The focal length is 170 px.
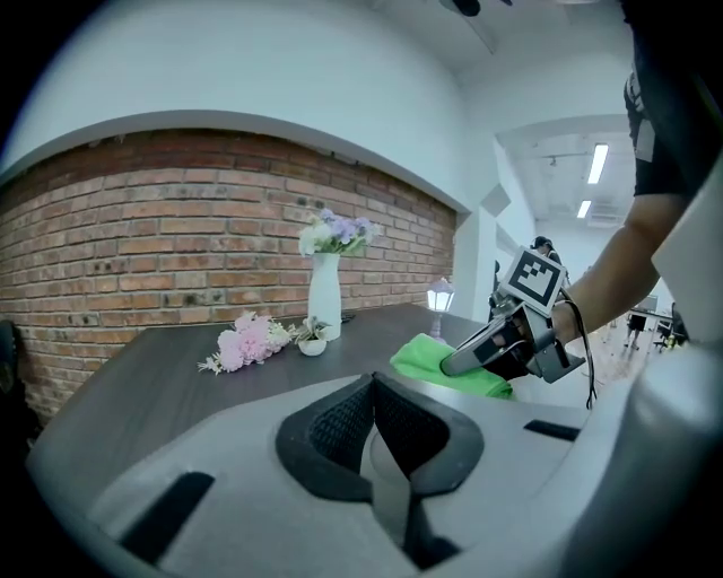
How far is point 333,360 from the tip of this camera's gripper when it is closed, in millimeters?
280

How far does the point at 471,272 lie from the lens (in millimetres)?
1135

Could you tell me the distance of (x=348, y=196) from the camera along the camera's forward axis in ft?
2.255

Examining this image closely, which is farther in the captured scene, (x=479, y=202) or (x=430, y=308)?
(x=479, y=202)

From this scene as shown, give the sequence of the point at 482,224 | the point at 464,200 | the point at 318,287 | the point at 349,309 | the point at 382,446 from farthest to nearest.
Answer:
1. the point at 482,224
2. the point at 464,200
3. the point at 349,309
4. the point at 318,287
5. the point at 382,446

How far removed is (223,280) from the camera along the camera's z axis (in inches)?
18.48

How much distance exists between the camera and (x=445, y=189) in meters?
0.855

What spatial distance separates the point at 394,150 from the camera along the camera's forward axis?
0.620 meters

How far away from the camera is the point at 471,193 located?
1.056 meters

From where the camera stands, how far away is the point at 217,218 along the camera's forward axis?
1.410ft

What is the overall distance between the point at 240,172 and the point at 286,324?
0.558 meters

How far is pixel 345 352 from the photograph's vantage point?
39.6 centimetres

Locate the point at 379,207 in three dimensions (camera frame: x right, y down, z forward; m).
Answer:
(0.058, -0.403, 0.784)

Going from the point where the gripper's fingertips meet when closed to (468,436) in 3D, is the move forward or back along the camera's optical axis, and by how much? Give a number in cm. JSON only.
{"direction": "back", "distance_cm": 6.6}

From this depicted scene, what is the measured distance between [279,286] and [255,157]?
48.4cm

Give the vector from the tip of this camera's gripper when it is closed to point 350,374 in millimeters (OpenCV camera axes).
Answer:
(-40, 112, 203)

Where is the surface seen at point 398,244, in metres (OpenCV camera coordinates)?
(0.165, -0.241, 0.883)

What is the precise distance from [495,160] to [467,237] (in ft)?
2.036

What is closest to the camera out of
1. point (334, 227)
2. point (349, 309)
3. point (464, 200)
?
point (334, 227)

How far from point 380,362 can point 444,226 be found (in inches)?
43.53

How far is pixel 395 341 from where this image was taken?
47.4cm

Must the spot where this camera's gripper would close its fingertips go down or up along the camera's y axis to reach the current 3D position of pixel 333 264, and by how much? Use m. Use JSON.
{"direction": "up", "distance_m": 0.120}

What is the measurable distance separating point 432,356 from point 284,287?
551mm

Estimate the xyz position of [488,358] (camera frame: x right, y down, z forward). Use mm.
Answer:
(144, 82, 170)

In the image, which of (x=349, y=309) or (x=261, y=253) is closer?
(x=261, y=253)

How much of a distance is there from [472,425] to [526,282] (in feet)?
0.596
